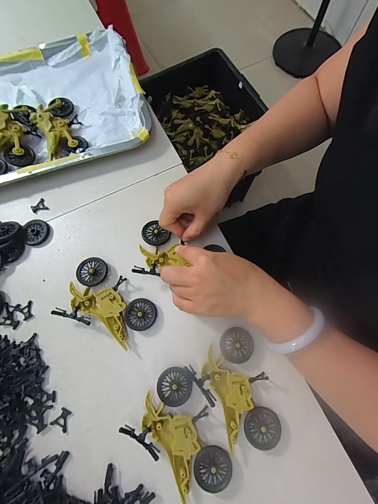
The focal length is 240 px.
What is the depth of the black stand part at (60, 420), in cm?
26.3
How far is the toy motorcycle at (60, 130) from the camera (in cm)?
37.0
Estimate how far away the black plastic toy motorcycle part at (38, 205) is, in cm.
34.8
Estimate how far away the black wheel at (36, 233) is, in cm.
33.1
